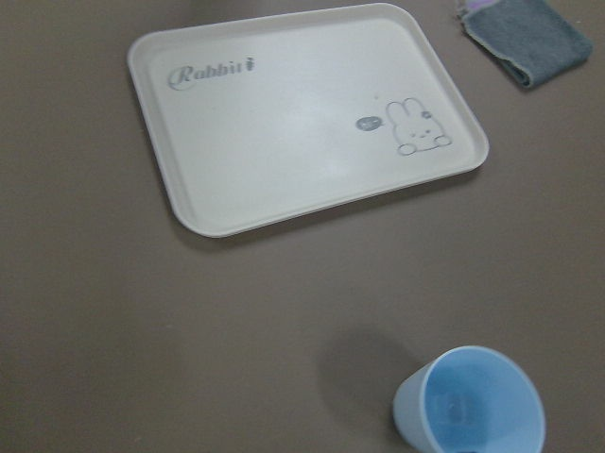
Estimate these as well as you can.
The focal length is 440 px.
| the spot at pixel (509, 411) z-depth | 282 millimetres |
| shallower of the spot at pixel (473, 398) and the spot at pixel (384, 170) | the spot at pixel (473, 398) |
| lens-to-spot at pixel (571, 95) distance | 495 millimetres |
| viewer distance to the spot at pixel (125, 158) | 382 millimetres |
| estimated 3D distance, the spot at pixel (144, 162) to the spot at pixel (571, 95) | 465 millimetres |
